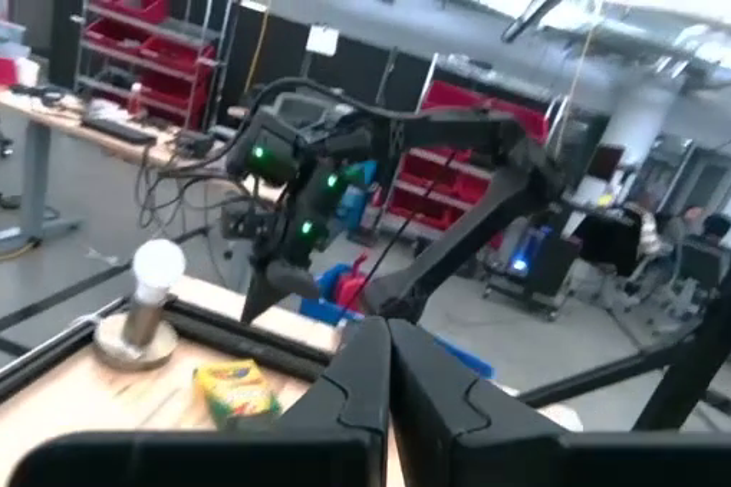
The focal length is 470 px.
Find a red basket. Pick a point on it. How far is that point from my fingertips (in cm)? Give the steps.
Where the fingertips would meet: at (388, 344), depth ~ 11.0 cm
Red basket: at (109, 33), depth ~ 437.6 cm
Forward = object depth - fingertip depth = 437.6 - 11.0 = 426.6 cm
Right of the fingertips ~ -224.9 cm
Down from the fingertips ~ -219.5 cm
Total distance = sqrt(forward**2 + right**2 + down**2) = sqrt(426.6**2 + (-224.9)**2 + (-219.5)**2) = 529.9 cm
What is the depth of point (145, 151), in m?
1.84
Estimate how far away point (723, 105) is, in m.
4.06
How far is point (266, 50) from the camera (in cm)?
449.1
